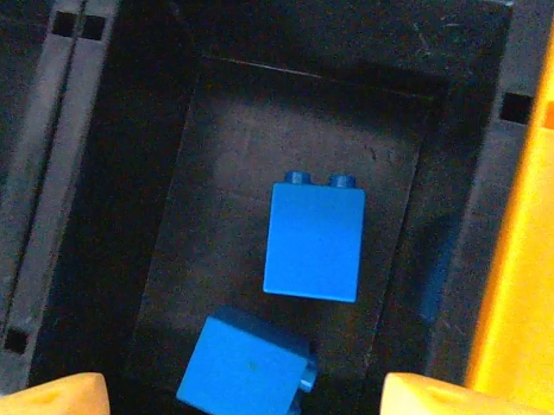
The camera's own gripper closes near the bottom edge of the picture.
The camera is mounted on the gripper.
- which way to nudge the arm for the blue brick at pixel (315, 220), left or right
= right
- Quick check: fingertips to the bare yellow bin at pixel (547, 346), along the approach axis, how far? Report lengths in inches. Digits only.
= 2.7
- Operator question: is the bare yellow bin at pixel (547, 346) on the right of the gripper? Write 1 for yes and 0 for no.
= 1
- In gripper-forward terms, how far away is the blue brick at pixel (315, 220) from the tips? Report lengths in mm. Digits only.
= 77
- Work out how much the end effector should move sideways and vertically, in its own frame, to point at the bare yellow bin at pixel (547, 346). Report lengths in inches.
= 4.6 right; 1.9 down
